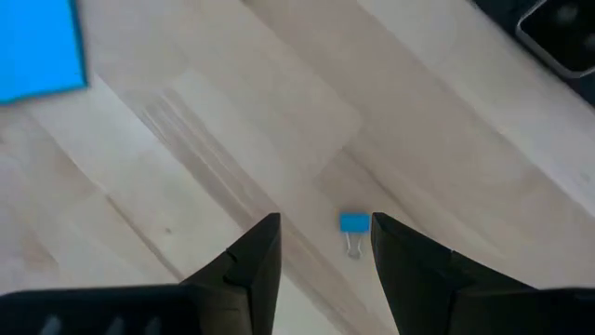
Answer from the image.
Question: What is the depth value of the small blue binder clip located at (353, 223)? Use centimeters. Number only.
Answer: 16.1

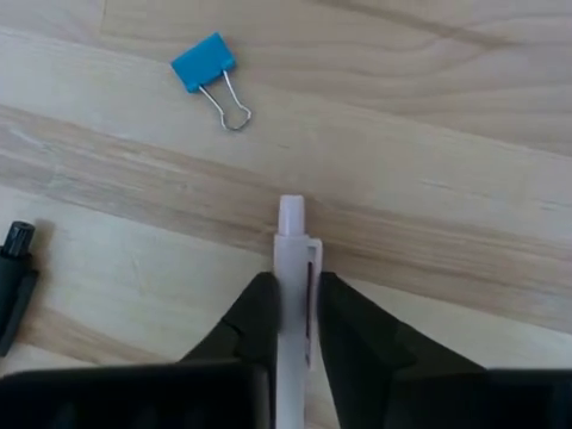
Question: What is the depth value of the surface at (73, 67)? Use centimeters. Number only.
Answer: 10.6

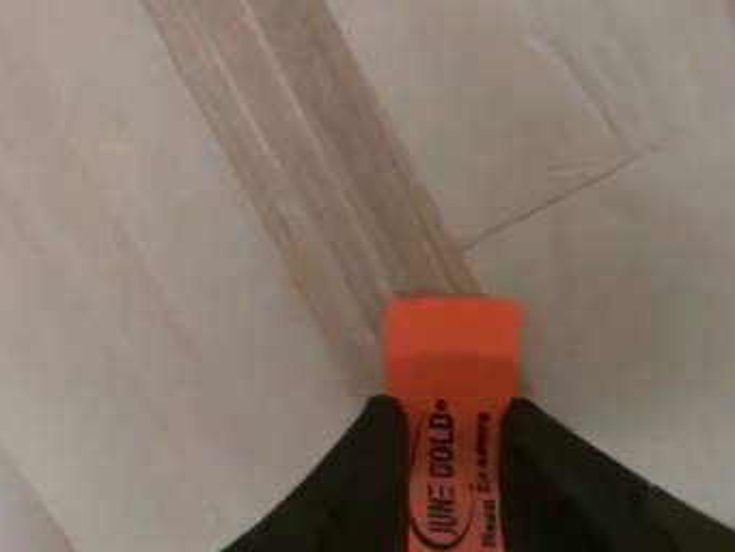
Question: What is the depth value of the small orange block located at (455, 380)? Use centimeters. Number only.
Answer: 9.3

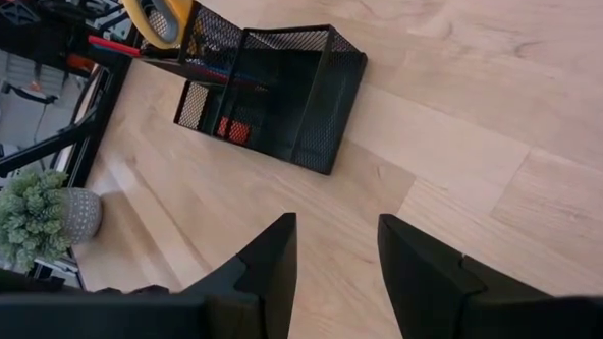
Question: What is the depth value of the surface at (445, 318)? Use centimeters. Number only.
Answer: 6.3

